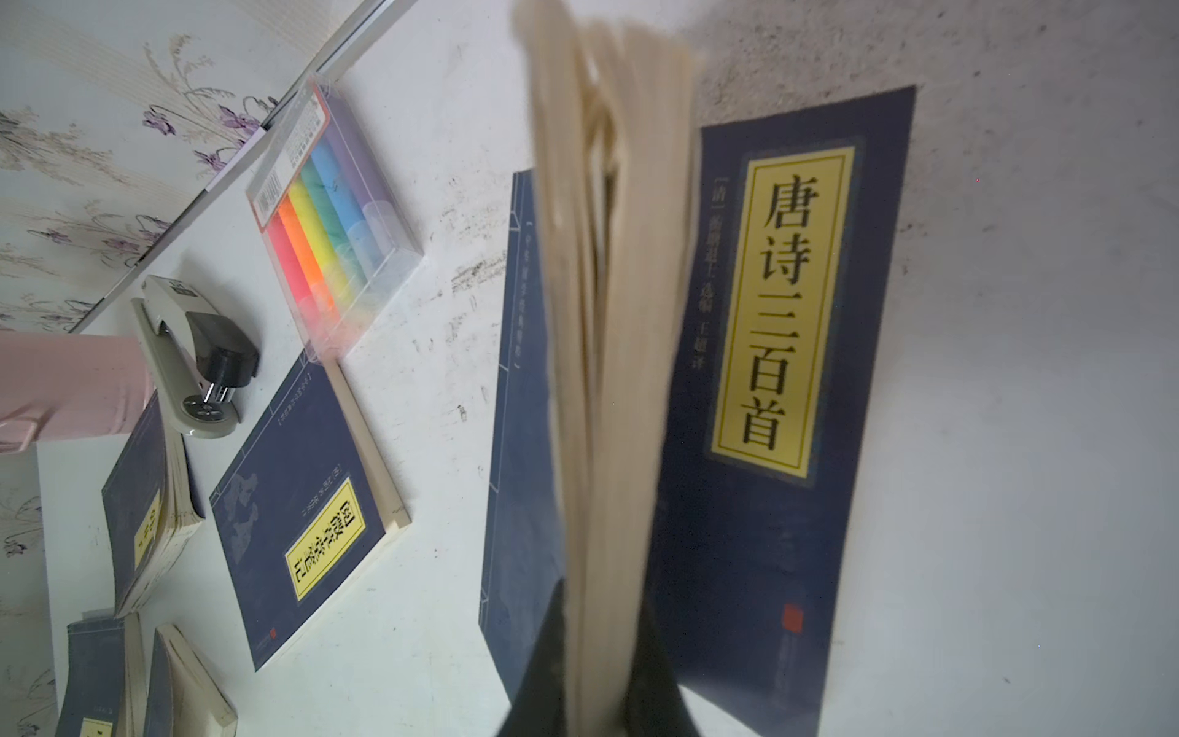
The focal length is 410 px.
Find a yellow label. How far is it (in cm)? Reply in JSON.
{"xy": [796, 188], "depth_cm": 12.7}
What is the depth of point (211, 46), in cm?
28.1
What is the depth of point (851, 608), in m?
0.14
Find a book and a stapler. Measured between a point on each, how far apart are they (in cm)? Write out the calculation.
Book: at (304, 502), depth ≈ 26.1 cm
Stapler: at (198, 351), depth ≈ 28.6 cm
Difference across the image ≈ 12.8 cm
Depth difference = 28.6 − 26.1 = 2.5 cm
Total distance = √(difference across the image² + depth difference²) = √(12.8² + 2.5²) = 13.0 cm
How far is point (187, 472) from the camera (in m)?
0.35
